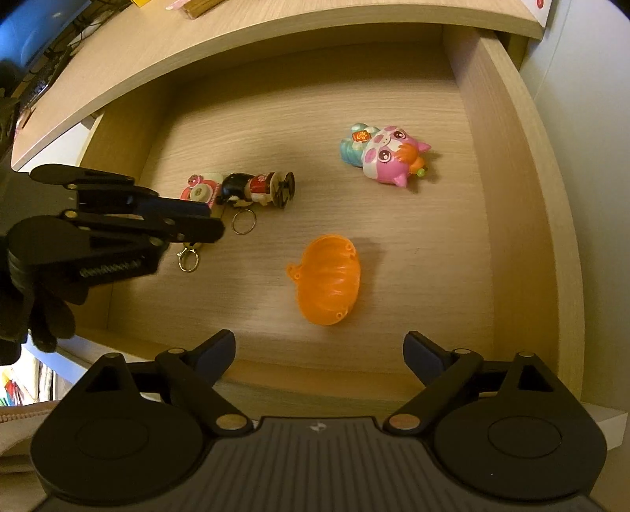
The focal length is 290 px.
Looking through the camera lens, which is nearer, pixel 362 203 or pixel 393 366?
pixel 393 366

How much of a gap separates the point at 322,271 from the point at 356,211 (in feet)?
0.200

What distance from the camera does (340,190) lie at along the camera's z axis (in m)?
0.239

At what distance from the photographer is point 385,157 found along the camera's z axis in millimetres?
207

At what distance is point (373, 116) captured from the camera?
25.4cm

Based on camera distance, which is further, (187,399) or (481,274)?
(481,274)

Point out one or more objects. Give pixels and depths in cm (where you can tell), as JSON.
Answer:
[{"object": "drawer", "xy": [508, 205]}, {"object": "orange pumpkin shell", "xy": [326, 279], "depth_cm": 20.0}]

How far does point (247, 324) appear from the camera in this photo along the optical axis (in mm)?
226

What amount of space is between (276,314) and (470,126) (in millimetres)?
237

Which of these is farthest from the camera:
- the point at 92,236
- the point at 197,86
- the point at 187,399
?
the point at 197,86

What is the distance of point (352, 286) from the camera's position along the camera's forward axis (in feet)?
0.643

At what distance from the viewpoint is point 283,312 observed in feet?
0.727

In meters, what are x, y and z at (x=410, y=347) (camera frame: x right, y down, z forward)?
(0.038, 0.036, 0.113)

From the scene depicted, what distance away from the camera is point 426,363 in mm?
100

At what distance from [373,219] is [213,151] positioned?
0.196 metres

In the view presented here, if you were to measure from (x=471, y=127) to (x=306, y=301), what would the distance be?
8.32 inches

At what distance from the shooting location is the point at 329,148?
25.6 centimetres

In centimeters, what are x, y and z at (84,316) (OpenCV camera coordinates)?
(-24.1, 5.7, 22.9)
